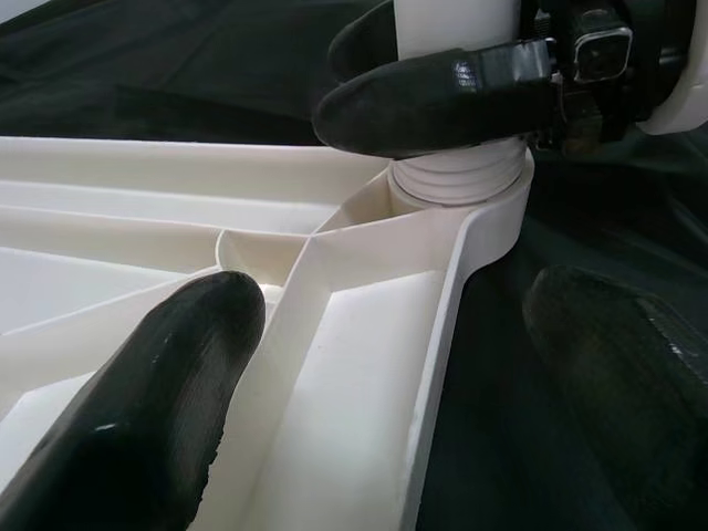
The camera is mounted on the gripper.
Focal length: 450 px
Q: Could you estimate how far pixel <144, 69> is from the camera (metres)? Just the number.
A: 0.355
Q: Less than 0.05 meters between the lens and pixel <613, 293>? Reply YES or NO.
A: NO
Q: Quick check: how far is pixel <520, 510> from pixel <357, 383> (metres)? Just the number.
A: 0.057
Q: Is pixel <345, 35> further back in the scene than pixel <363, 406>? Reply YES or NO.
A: YES
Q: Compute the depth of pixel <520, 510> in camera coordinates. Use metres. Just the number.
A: 0.117
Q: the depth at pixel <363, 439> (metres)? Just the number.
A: 0.132
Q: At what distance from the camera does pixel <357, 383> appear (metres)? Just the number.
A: 0.145
